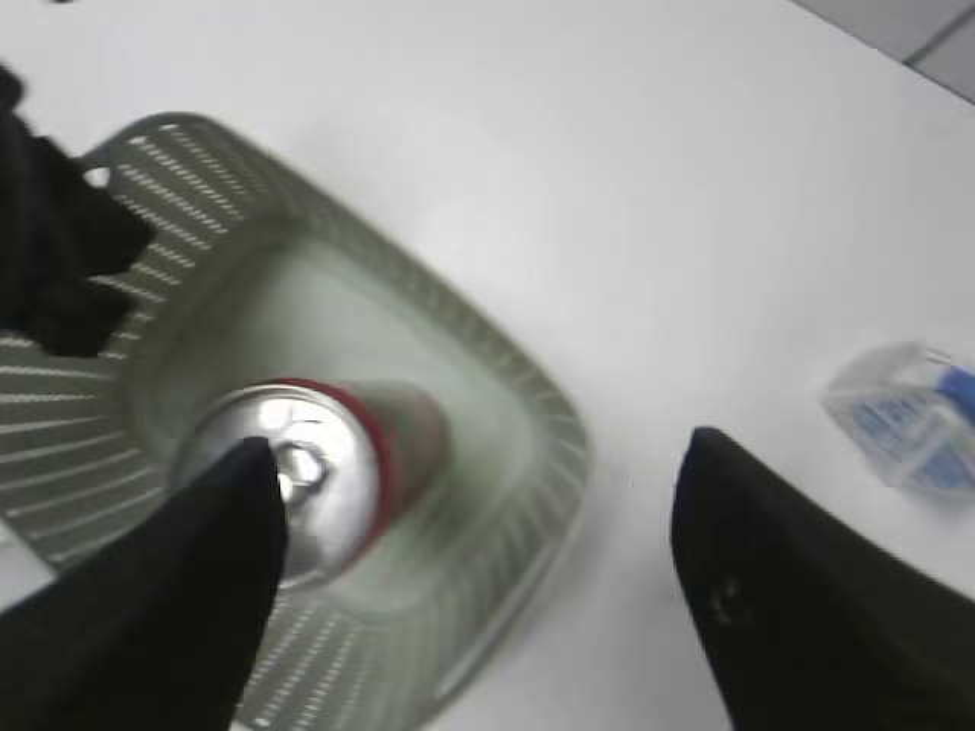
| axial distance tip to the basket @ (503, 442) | 23 cm. |
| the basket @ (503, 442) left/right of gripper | Right. |
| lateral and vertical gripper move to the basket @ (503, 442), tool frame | 1 cm right, 13 cm down. |
